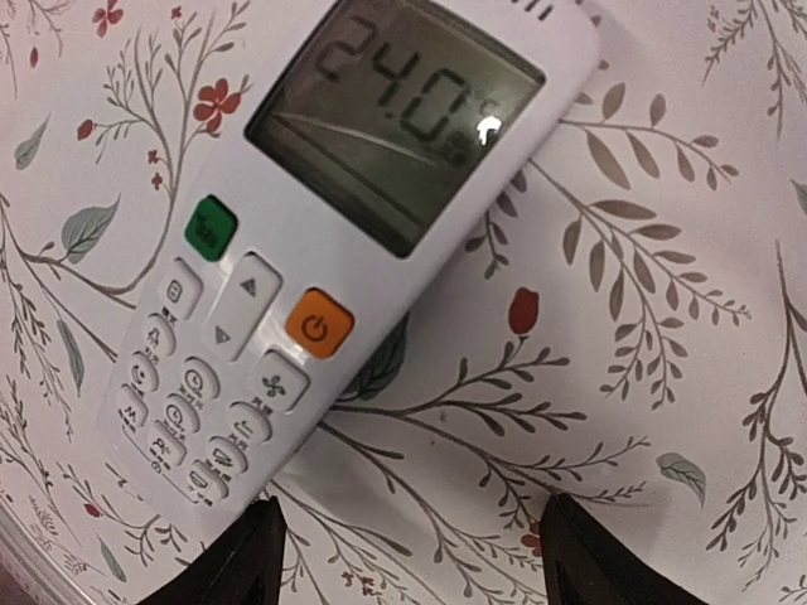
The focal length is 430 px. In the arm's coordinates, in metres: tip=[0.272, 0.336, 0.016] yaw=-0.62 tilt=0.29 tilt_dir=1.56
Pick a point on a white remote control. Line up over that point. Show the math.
White remote control: at (394, 114)
Where the gripper would land: (415, 504)
Gap right in the picture: about 0.001 m
Gap up in the picture: about 0.085 m
Picture right, in the arm's axes = (cos(yaw), sin(yaw)) = (cos(-0.62), sin(-0.62)) = (0.814, -0.581)
Picture up, in the arm's axes = (-sin(yaw), cos(yaw)) = (0.581, 0.814)
Move = gap right * picture right + gap up * picture up = 0.001 * (0.814, -0.581) + 0.085 * (0.581, 0.814) = (0.050, 0.069) m
Goal = tip + move = (0.272, 0.336) + (0.050, 0.069) = (0.322, 0.405) m
Length of the move = sqrt(0.050^2 + 0.069^2) = 0.085 m
Lined up before moving (within 0.02 m)? 0.085 >= 0.02, so no
